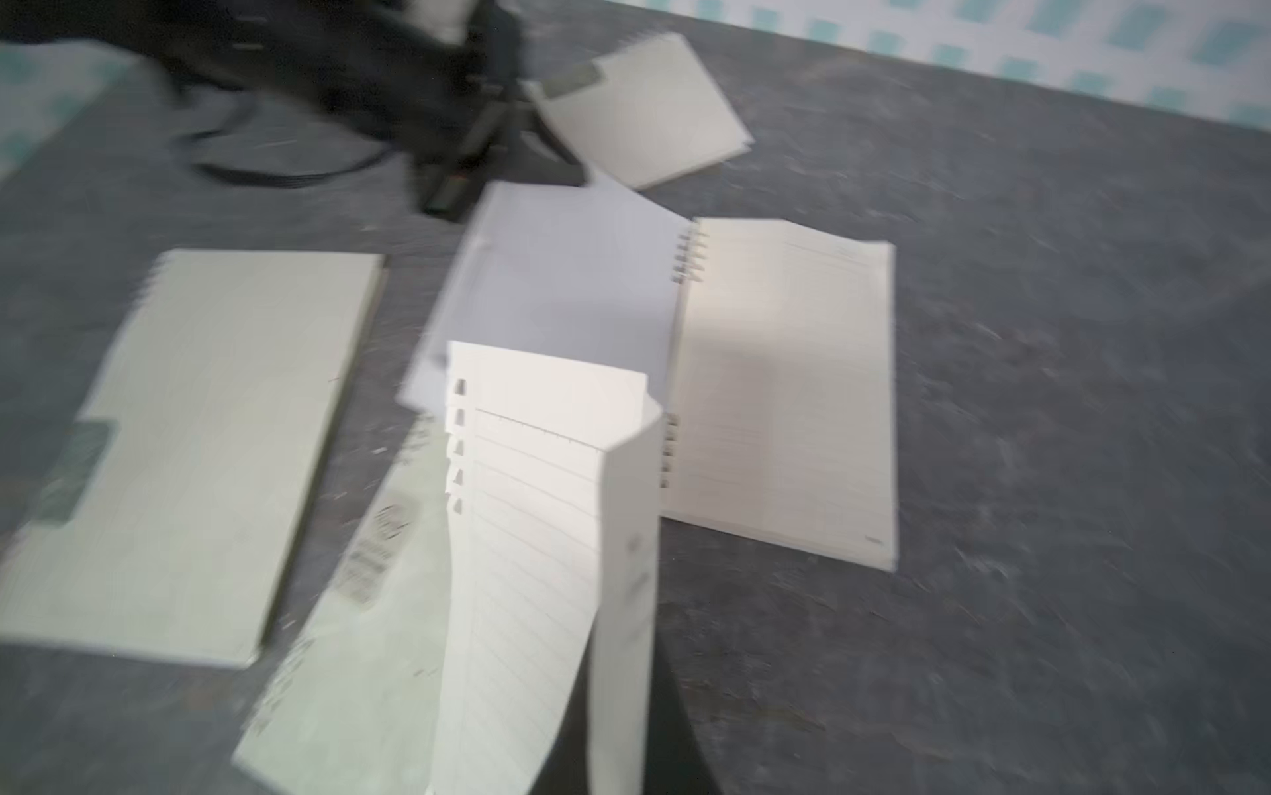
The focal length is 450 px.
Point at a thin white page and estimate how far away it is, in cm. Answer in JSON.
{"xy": [783, 462], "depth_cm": 28.8}
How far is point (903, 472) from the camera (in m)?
0.28
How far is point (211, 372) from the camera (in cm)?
32.9
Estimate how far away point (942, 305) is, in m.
0.33
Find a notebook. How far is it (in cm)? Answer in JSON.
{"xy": [147, 550], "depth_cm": 28.3}
